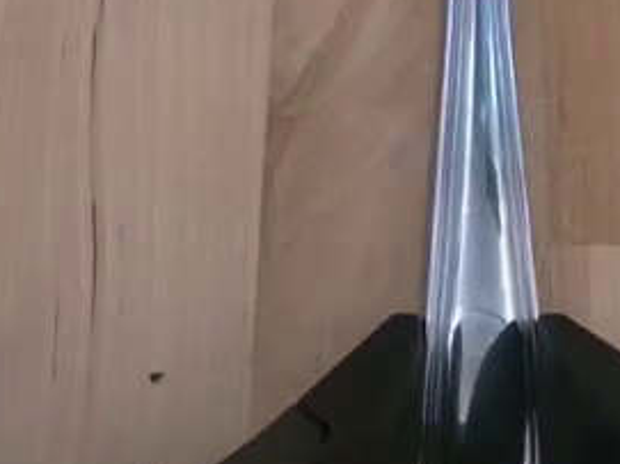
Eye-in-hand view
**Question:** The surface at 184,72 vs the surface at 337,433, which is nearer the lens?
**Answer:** Of the surface at 184,72 and the surface at 337,433, the lower depth value goes to the surface at 337,433.

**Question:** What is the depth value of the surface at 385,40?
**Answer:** The camera sees the surface at 385,40 at a depth of 11.0 centimetres.

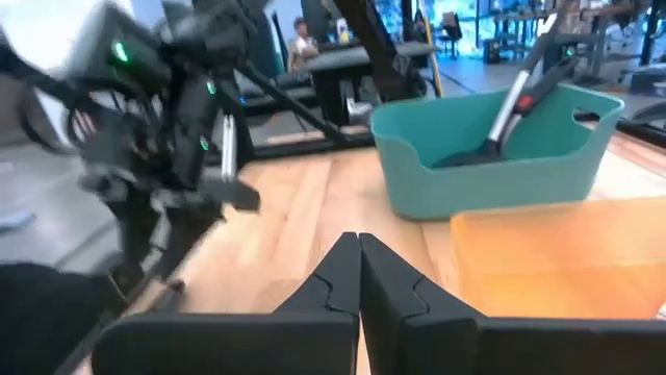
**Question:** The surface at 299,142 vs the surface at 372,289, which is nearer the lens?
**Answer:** Of the surface at 299,142 and the surface at 372,289, the lower depth value goes to the surface at 372,289.

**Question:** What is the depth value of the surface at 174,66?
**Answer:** The camera sees the surface at 174,66 at a depth of 32.2 centimetres.

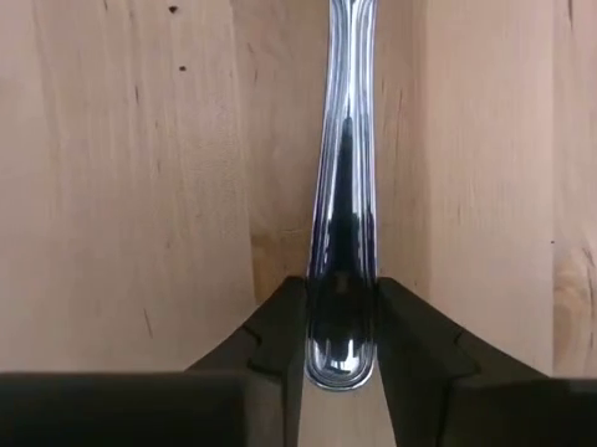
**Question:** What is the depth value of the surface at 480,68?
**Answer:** The camera sees the surface at 480,68 at a depth of 9.6 centimetres.

